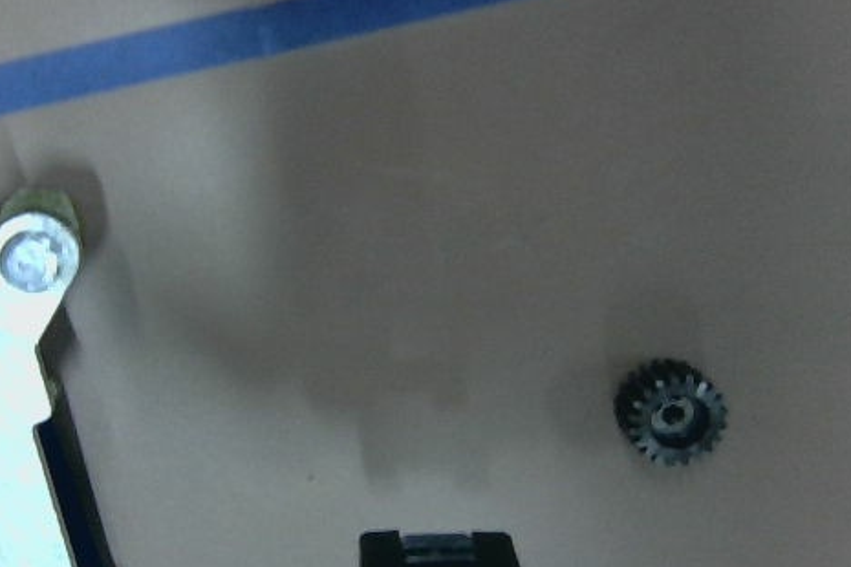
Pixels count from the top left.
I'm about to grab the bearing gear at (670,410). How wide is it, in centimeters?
2.4 centimeters

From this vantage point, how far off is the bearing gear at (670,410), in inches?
7.3 inches

